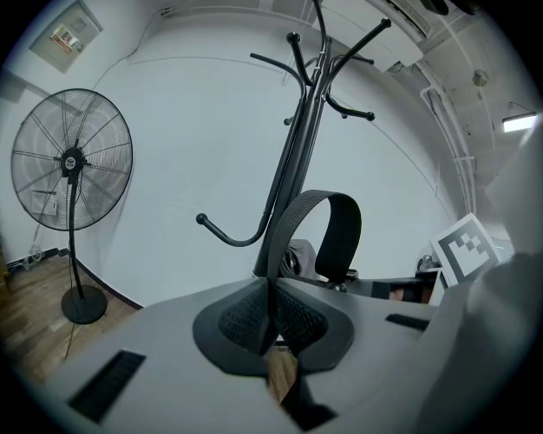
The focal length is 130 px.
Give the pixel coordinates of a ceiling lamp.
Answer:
[518,121]

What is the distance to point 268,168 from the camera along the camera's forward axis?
769mm

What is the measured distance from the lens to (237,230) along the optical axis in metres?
0.768

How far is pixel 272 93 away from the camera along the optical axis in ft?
2.391

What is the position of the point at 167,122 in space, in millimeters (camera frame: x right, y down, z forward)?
(-691, -633, 619)

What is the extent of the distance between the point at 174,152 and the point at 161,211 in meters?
0.383

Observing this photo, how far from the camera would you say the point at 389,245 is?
41.65 inches

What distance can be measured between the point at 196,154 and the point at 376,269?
178.5 centimetres

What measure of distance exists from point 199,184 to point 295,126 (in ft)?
2.228

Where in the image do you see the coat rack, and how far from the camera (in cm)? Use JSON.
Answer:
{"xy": [308, 98], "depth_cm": 20.5}

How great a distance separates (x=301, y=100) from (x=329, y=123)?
0.865 m

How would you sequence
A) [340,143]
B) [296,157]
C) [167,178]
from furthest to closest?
[340,143]
[167,178]
[296,157]

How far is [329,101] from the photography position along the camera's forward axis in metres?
0.220

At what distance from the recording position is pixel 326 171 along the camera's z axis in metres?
0.857

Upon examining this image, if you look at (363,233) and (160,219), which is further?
(363,233)

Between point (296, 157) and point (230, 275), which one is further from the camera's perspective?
point (230, 275)

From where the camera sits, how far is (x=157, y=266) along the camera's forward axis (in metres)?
0.685

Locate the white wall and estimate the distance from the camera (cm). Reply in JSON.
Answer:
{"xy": [181, 151], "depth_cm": 66.2}

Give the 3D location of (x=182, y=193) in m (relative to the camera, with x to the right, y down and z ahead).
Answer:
(-0.530, -0.139, 0.687)

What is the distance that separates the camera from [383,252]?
1049mm
